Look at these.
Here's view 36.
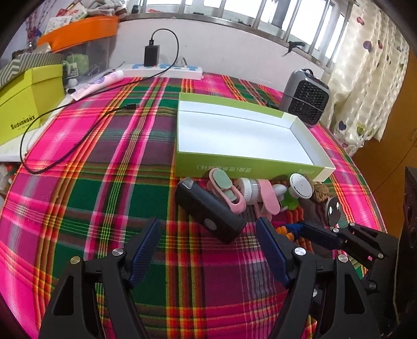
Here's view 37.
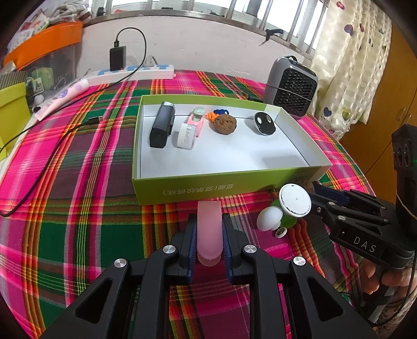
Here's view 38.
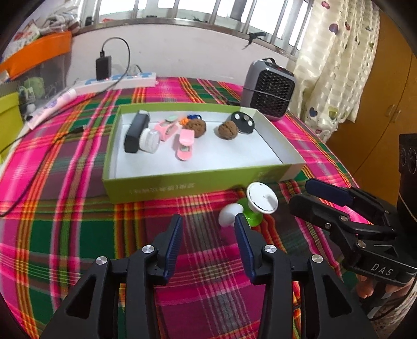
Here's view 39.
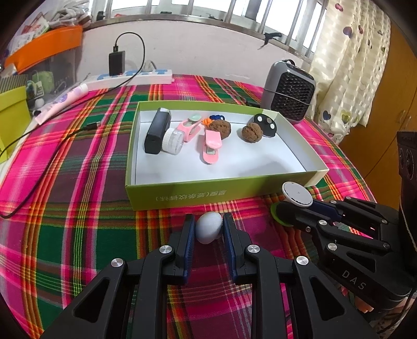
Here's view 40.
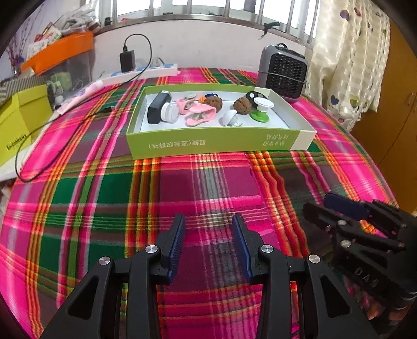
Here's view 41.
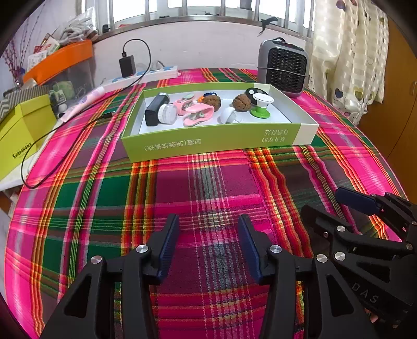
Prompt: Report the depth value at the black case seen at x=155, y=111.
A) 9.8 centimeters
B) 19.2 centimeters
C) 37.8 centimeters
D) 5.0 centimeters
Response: B

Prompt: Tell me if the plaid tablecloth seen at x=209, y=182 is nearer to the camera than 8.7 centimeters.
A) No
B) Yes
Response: A

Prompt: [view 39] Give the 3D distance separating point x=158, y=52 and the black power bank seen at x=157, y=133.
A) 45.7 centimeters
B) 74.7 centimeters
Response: A

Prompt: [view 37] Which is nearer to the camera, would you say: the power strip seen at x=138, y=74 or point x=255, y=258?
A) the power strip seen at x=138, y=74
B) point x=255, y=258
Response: B

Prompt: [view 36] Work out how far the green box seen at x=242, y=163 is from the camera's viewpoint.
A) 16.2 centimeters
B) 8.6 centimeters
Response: A

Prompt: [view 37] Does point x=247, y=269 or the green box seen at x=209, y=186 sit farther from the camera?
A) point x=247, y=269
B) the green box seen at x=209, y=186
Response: B

